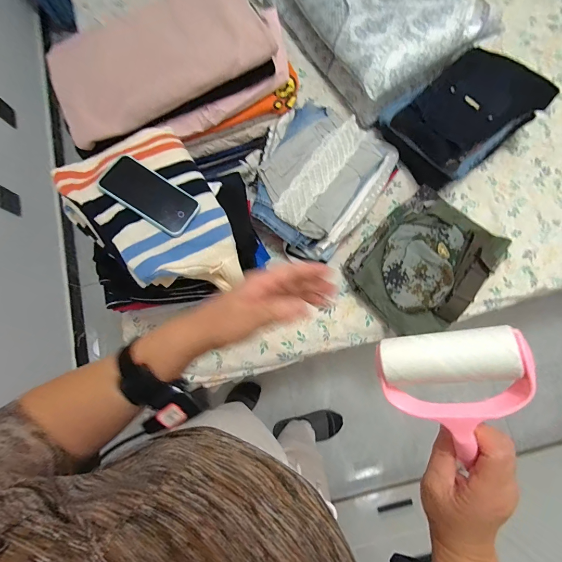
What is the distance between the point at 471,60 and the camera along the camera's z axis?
801mm

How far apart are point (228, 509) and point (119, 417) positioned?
0.527 ft

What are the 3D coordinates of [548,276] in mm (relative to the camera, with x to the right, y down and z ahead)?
(719, -13, 873)

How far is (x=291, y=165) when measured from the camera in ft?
2.693

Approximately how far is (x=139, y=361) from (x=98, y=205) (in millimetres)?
372

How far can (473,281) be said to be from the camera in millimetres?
774

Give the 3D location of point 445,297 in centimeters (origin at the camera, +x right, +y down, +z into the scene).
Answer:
(40.1, 4.1, 79.3)

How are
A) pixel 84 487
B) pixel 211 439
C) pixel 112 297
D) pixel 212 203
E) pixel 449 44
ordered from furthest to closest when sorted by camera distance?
pixel 449 44 > pixel 112 297 > pixel 212 203 > pixel 211 439 > pixel 84 487

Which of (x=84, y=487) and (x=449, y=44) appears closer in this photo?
(x=84, y=487)

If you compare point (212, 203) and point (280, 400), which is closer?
point (212, 203)

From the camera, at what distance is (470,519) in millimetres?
268

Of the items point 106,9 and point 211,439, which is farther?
point 106,9

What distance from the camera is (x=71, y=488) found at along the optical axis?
9.92 inches

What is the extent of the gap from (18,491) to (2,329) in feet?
3.607

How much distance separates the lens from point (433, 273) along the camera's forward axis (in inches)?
32.18

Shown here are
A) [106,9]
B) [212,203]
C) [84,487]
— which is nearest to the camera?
[84,487]

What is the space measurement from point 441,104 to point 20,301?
1.443 metres

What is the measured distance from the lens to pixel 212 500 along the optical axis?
236 mm

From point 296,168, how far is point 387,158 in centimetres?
26.0

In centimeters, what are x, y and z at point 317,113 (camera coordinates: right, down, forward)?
(9.7, -45.2, 87.1)

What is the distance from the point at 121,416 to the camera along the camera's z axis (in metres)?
0.331

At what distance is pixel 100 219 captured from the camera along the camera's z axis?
557 millimetres

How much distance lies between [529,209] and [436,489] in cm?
91.2
